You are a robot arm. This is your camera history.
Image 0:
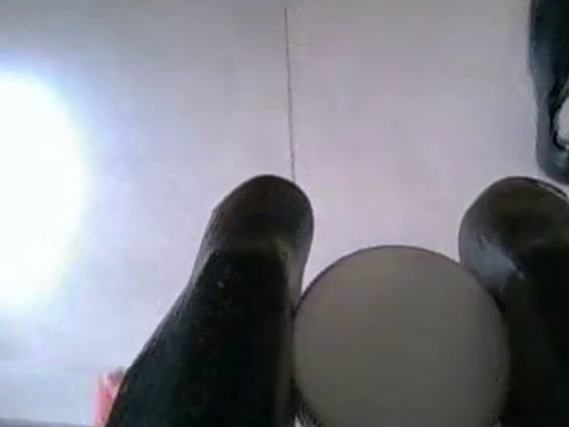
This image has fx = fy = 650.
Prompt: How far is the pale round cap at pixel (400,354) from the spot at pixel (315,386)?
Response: 1.1 cm.

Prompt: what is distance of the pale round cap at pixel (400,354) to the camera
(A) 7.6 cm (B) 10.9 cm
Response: A

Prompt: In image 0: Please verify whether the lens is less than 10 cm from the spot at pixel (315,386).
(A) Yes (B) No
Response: A

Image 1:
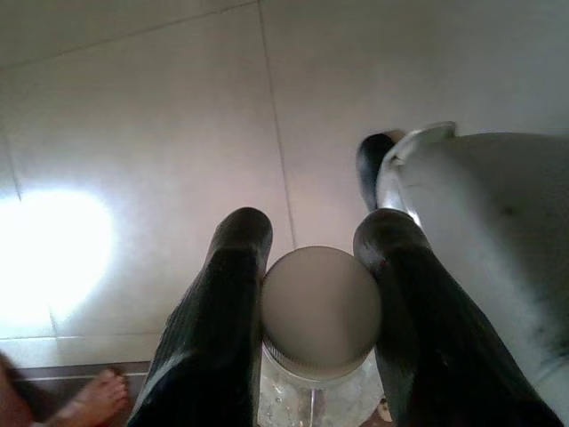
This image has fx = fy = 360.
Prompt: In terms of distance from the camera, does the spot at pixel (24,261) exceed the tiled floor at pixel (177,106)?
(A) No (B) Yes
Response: B

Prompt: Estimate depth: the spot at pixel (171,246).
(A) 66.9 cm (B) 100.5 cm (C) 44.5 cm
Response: A

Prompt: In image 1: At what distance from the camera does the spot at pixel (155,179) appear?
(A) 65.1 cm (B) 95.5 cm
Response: A

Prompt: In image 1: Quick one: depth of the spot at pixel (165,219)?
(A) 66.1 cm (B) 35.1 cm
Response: A

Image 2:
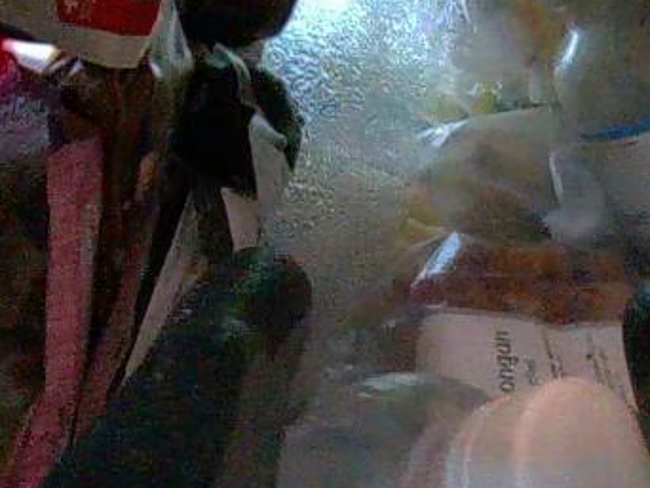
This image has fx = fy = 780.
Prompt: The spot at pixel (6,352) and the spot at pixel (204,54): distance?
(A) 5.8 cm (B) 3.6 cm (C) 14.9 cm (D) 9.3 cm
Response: C

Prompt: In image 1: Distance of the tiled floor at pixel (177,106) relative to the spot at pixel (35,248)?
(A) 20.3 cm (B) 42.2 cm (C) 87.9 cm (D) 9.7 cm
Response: B

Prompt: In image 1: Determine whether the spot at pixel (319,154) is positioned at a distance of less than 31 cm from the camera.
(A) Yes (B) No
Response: B

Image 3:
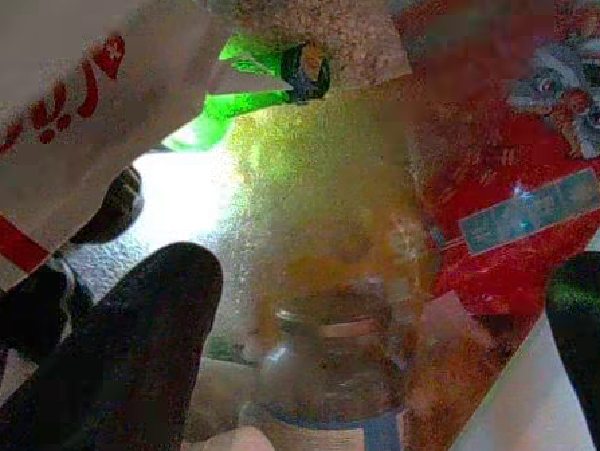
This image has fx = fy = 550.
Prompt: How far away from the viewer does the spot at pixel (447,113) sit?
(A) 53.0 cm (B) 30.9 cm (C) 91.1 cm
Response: B

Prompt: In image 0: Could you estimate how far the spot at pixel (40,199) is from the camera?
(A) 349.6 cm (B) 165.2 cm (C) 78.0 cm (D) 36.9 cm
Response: C

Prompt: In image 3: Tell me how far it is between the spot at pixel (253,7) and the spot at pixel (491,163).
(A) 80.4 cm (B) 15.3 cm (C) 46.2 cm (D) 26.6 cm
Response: B

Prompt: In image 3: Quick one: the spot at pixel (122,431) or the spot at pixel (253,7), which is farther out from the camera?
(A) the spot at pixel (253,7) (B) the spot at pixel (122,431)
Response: A

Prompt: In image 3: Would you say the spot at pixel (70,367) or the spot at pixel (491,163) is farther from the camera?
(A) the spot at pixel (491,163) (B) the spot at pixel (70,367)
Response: A

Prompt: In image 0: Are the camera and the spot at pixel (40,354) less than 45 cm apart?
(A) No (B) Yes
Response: A

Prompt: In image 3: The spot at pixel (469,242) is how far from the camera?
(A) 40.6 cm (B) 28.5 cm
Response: B

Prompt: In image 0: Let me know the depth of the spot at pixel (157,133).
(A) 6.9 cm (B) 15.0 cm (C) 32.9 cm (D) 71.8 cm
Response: D

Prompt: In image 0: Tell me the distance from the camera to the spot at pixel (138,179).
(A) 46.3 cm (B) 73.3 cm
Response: B

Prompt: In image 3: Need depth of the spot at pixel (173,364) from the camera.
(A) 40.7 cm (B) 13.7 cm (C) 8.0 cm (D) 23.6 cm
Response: C

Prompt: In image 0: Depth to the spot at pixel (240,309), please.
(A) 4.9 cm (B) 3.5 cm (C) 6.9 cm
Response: C

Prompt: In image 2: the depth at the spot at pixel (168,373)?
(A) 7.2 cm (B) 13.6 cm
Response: A

